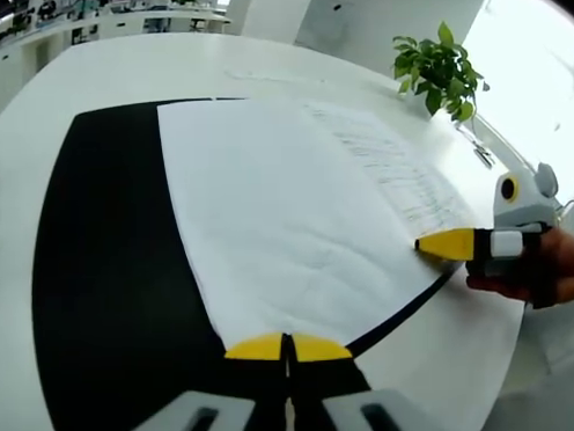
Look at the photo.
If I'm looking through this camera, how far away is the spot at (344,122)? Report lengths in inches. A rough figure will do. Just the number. 13
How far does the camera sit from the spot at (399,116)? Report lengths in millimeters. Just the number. 562
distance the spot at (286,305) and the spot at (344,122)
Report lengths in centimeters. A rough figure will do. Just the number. 29
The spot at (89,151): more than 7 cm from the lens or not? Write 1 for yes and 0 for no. 1
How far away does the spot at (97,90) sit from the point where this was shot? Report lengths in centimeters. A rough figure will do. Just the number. 24
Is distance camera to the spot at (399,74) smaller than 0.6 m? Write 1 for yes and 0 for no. 0
